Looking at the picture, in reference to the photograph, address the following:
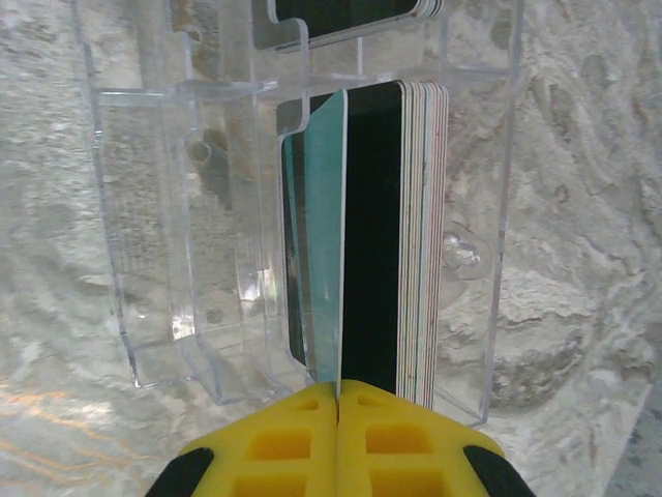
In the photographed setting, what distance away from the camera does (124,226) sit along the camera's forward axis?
0.156 metres

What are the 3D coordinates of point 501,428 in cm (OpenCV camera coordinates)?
(12.2, 12.9, 28.9)

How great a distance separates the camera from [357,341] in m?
0.094

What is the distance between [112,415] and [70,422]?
1.5cm

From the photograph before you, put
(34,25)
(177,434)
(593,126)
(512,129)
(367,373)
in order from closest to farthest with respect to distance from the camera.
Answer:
1. (367,373)
2. (34,25)
3. (177,434)
4. (512,129)
5. (593,126)

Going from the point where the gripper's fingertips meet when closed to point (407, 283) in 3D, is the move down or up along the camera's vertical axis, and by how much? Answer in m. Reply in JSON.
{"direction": "up", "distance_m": 0.028}

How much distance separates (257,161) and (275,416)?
123 millimetres

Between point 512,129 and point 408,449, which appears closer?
point 408,449

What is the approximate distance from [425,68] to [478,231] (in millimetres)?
97

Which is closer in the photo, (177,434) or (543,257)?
(177,434)

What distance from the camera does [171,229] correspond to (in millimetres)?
164

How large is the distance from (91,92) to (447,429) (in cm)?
15.5

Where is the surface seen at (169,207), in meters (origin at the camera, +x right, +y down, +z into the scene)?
(-0.066, -0.017, 0.162)

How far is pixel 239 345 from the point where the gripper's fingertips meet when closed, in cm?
10.5

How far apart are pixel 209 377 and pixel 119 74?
0.428ft

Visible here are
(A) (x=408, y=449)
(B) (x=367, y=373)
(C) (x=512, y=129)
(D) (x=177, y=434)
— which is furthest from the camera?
(C) (x=512, y=129)

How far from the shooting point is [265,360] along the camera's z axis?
0.196m

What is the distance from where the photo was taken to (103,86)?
0.144 m

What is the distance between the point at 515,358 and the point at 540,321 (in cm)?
3.2

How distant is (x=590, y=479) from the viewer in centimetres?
36.6

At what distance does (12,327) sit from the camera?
14.7cm

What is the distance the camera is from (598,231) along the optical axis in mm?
292

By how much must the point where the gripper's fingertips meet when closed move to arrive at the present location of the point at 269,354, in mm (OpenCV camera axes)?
(-32, 16, 103)

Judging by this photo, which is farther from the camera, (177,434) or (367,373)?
(177,434)

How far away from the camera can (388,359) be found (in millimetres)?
92

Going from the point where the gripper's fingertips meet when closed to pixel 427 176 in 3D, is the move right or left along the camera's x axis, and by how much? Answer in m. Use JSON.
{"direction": "right", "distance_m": 0.019}

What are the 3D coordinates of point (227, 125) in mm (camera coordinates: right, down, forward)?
(-43, -50, 165)
